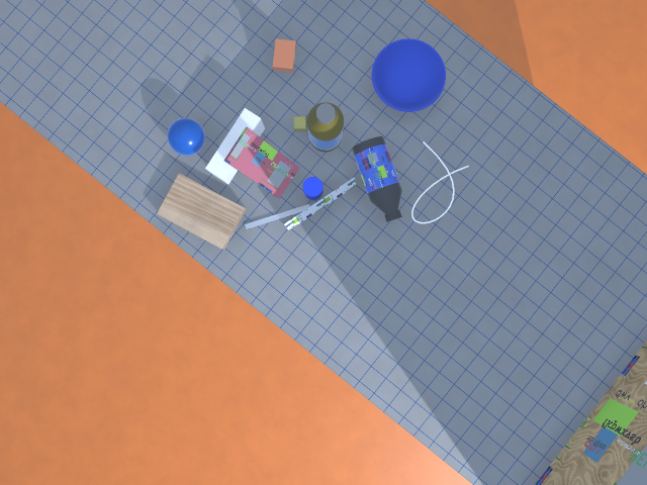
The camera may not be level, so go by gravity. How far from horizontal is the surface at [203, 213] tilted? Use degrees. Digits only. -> 0
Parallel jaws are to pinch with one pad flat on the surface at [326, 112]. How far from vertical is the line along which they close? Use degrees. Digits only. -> 0
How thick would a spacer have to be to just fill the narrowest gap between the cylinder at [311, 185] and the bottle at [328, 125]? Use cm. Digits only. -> 5.8
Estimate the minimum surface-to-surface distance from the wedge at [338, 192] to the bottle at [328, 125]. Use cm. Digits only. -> 6.9
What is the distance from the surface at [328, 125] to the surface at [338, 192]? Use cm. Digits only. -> 14.4
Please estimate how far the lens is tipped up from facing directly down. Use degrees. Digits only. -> 2
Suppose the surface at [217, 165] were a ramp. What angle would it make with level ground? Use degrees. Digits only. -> 0
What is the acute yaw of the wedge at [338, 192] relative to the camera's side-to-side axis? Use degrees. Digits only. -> 34
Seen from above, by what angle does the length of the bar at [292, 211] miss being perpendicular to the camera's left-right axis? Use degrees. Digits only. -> 72
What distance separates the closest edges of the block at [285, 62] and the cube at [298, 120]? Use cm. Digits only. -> 8.9
